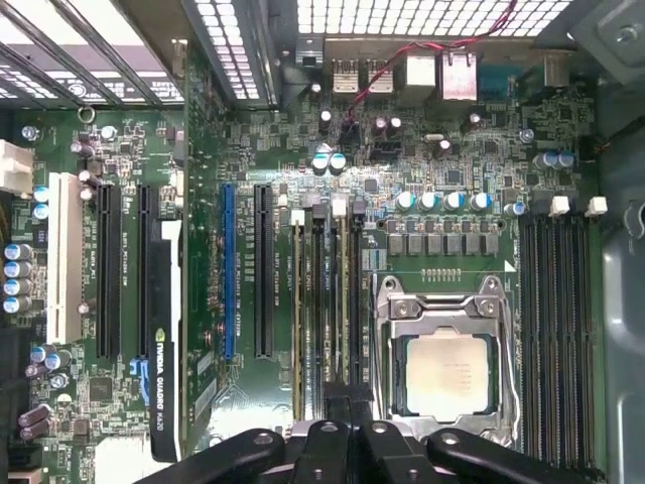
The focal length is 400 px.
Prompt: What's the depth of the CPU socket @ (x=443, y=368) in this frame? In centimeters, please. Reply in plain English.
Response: The z-distance from the camera to the CPU socket @ (x=443, y=368) is 21 centimeters.

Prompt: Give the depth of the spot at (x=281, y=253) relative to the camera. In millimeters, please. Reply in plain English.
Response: The estimated depth of the spot at (x=281, y=253) from the camera is 214 millimeters.

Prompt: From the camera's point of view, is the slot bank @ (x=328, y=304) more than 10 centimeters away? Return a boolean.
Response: true

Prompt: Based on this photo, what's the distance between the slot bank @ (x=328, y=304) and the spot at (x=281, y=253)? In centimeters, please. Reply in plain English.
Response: Between the slot bank @ (x=328, y=304) and the spot at (x=281, y=253), the distance is 4 centimeters.

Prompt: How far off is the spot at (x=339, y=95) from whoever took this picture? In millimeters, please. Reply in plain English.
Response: The range from the camera to the spot at (x=339, y=95) is 207 millimeters.

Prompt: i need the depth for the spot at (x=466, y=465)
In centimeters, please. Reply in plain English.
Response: The distance between the lens and the spot at (x=466, y=465) is 10 centimeters.

